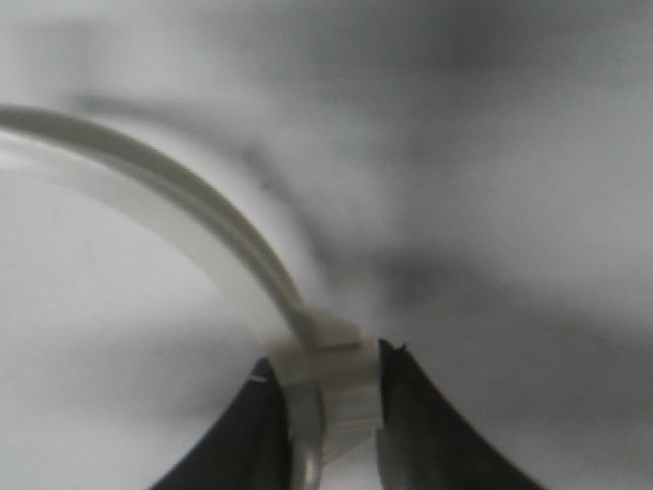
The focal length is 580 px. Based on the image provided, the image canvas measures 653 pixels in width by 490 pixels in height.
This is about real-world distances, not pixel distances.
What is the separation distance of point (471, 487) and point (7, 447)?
135 mm

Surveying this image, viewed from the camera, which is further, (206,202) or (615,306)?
(615,306)

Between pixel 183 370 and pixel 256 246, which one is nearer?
pixel 256 246

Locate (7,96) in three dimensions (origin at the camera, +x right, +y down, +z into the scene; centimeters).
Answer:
(-7.2, -3.4, 13.4)

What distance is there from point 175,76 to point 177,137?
13 millimetres

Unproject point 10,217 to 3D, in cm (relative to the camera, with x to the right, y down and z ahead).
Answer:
(-7.6, -0.7, 14.1)

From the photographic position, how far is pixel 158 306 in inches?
5.73

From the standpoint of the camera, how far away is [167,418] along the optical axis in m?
0.153

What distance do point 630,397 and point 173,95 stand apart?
0.133 meters

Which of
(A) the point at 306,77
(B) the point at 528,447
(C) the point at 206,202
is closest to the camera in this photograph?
(C) the point at 206,202

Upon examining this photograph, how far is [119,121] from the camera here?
5.30 inches

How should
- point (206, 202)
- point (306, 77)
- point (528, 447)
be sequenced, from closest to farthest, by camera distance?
point (206, 202), point (306, 77), point (528, 447)

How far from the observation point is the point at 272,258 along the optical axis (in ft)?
0.360

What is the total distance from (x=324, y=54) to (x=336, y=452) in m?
0.084

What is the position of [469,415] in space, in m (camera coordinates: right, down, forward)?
(0.036, 0.044, 0.150)

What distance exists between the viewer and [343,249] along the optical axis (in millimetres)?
140

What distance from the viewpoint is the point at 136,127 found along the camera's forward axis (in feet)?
0.442

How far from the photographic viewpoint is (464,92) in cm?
13.1

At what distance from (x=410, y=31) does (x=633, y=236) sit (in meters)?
0.070

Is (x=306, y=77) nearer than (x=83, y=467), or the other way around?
(x=306, y=77)

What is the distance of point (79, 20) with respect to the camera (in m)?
0.130

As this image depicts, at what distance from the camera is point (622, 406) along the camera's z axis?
0.487 ft

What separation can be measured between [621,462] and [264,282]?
113 mm
